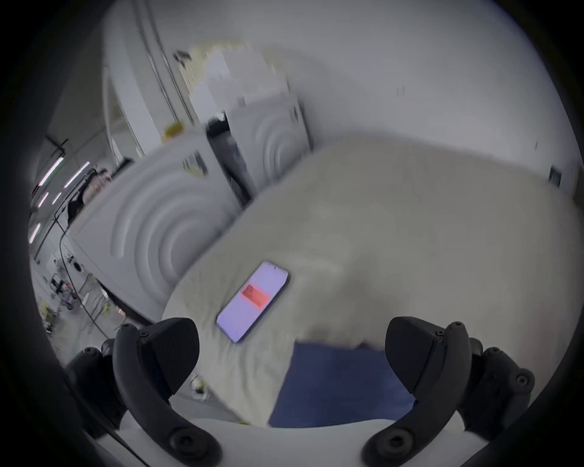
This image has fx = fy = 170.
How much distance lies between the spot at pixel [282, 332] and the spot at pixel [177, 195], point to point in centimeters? That's roughly 47.2 centimeters.
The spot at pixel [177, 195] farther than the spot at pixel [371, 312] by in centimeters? The spot at pixel [177, 195] is 19.9 centimeters farther back.
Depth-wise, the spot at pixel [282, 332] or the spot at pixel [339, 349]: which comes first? the spot at pixel [339, 349]
